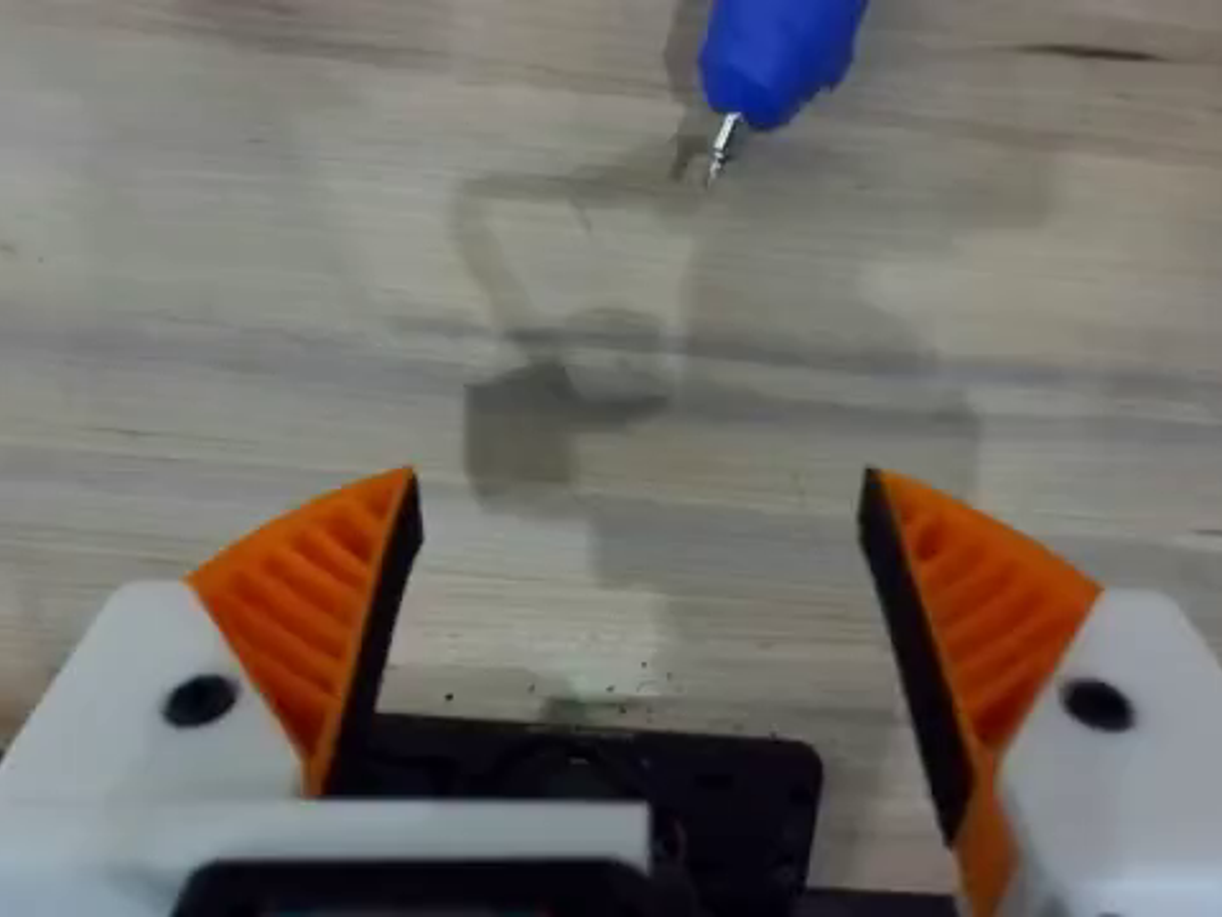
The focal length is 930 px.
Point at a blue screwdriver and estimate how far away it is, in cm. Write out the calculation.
Position in the image: (775, 49)
Edge pixels: (701, 89), (833, 89)
Size in pixels = 833 - 701 = 132 px
Actual size ≈ 4.3 cm
Depth = focal length * actual size / size in pixels = 930 * 4.3 / 132 = 30.3 cm
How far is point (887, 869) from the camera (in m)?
0.42
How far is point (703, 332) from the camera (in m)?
0.35
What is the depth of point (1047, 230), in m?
0.35
